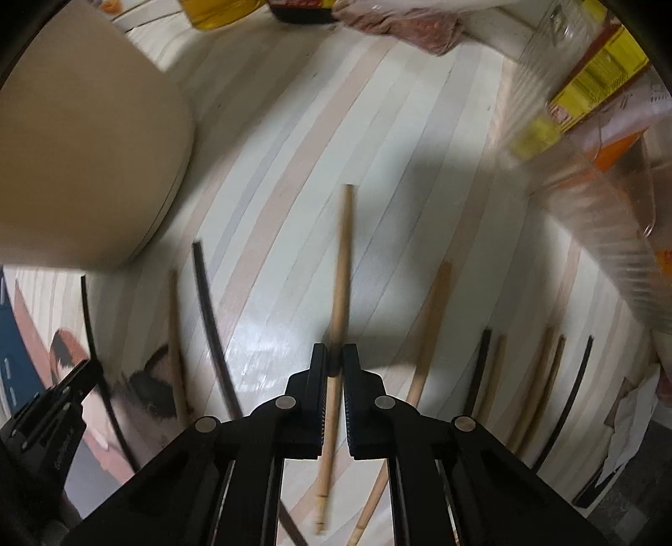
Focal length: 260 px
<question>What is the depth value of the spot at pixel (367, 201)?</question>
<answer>Roughly 110 mm from the viewpoint.</answer>
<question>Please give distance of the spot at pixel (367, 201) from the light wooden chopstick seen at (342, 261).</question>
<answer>They're about 29 mm apart.</answer>
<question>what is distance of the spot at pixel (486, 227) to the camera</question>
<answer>It's roughly 106 mm from the lens.</answer>
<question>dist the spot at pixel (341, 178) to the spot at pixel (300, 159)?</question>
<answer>~22 mm</answer>
